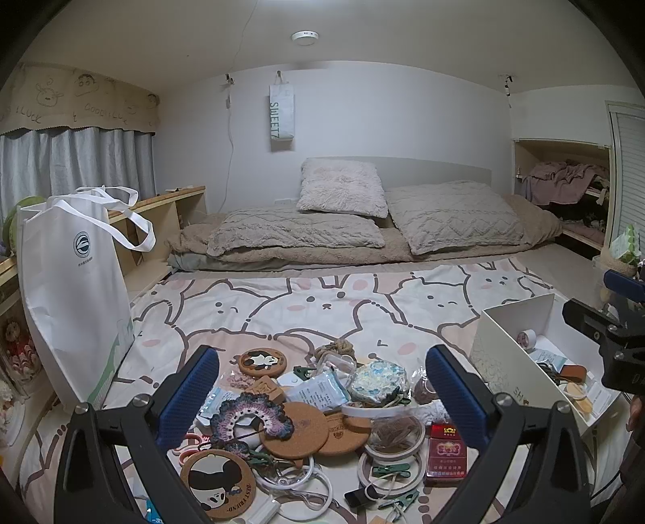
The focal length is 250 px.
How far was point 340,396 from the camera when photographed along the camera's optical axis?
347 millimetres

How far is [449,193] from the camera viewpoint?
102.3 centimetres

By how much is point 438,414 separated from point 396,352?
19.1 cm

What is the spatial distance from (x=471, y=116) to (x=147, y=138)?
1860mm

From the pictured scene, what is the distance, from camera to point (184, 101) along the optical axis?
94.7cm

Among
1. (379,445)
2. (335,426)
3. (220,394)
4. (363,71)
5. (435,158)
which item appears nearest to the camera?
(379,445)

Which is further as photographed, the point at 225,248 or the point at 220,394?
the point at 225,248

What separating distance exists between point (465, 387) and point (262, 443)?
296mm

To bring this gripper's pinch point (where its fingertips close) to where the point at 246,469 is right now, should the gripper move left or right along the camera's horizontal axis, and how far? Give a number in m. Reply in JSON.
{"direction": "left", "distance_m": 0.089}

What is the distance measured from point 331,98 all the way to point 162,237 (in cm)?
104.7

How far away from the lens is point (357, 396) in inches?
13.95

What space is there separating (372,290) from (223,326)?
1.365ft

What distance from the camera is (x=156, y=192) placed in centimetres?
115.0

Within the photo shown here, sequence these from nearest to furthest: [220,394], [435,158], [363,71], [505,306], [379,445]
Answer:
[379,445] < [220,394] < [505,306] < [363,71] < [435,158]

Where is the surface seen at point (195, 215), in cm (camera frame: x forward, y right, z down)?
(120.8, -68.2, -33.4)

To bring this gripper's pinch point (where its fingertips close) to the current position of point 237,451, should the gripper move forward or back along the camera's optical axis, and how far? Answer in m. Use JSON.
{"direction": "forward", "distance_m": 0.111}

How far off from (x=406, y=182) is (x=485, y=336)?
1057 mm

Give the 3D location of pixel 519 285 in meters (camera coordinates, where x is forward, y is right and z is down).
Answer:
(0.639, 0.674, 0.030)

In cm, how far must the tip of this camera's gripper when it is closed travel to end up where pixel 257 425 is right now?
24.8

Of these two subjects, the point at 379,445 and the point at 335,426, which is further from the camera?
the point at 335,426

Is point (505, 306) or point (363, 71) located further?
point (363, 71)

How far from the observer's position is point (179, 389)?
0.07m

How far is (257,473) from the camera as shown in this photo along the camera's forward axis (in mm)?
230

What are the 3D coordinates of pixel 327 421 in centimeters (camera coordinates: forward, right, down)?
(30.2, 1.0, 20.1)

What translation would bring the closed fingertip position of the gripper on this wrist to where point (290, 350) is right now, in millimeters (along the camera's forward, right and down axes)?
(372, -63, 120)

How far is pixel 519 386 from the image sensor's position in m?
0.26

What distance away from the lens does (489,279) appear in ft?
2.27
